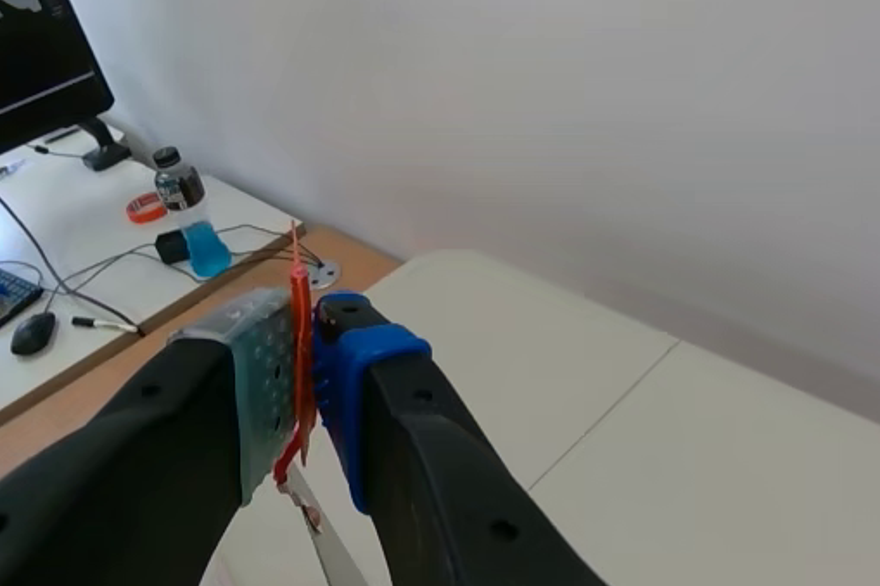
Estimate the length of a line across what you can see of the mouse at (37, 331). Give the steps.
Actual size ≈ 8.3 cm
Edges: (13, 351), (55, 317)
Size in pixels = sqrt((55 - 13)^2 + (351 - 317)^2) = 54 px
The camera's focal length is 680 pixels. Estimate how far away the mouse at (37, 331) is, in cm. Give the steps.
Distance = focal length * actual size / size in pixels = 680 * 8.3 / 54 = 104.5 cm
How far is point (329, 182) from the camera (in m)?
1.137
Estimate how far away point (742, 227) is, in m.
0.609
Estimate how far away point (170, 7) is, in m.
1.218
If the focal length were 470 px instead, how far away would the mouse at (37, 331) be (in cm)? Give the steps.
Distance = focal length * actual size / size in pixels = 470 * 8.3 / 54 = 72.2 cm
